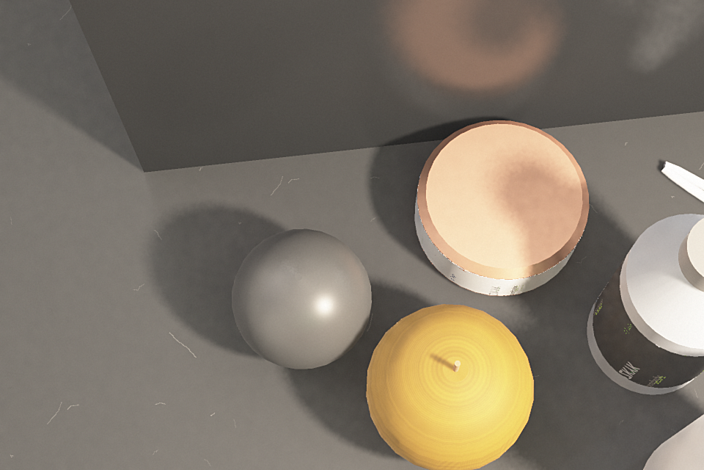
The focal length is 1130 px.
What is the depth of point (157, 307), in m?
0.572
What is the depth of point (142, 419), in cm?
55.2
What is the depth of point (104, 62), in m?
0.489
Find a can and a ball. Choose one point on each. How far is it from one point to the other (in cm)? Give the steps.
Can: at (500, 207), depth ≈ 55.3 cm
Ball: at (301, 299), depth ≈ 50.5 cm
Offset across the image ≈ 10.4 cm
Depth offset = 55.3 - 50.5 = 4.8 cm
Straight-line distance = √(offset across the image² + depth offset²) = √(10.4² + 4.8²) = 11.5 cm
